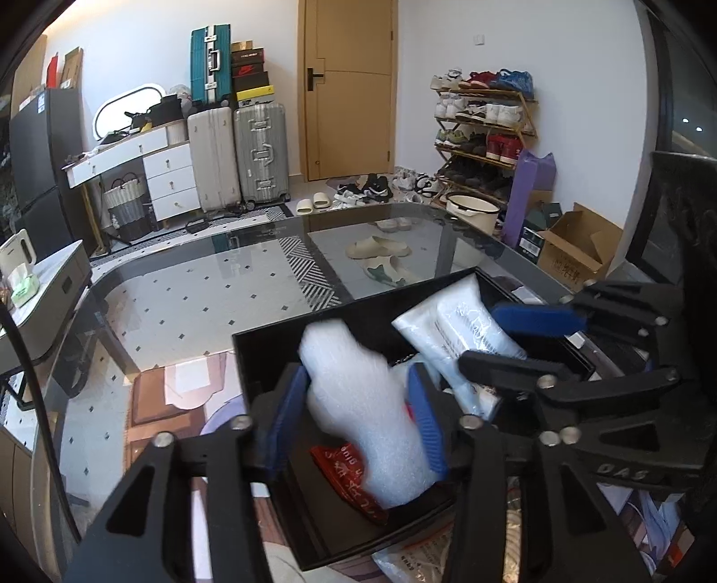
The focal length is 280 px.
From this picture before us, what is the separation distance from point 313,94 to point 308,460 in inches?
97.51

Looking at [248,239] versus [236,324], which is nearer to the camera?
[236,324]

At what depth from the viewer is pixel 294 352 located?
0.516 feet

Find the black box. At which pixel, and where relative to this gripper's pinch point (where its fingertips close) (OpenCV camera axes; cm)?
(268, 358), offset (-5.1, 0.0, 2.0)

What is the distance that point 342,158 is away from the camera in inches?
90.47

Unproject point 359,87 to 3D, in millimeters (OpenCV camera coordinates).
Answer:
(20, -1863, 1918)

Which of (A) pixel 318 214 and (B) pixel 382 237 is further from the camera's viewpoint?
(A) pixel 318 214

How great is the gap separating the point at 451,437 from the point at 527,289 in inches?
12.01

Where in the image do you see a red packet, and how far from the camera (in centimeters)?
[345, 475], 12.4 centimeters

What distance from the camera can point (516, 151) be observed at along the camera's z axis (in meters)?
1.14

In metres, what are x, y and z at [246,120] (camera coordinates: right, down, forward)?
(-0.699, -1.124, 1.374)

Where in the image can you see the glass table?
(201, 278)

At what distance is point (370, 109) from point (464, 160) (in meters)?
1.10

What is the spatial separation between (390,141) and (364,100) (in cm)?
50.7

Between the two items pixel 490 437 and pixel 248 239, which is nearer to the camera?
pixel 490 437

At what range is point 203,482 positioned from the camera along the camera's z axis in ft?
0.42

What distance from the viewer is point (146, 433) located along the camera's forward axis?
146 millimetres

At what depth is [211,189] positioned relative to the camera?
5.085 ft

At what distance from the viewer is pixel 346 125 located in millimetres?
2112

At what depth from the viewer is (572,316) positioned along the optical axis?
0.379ft
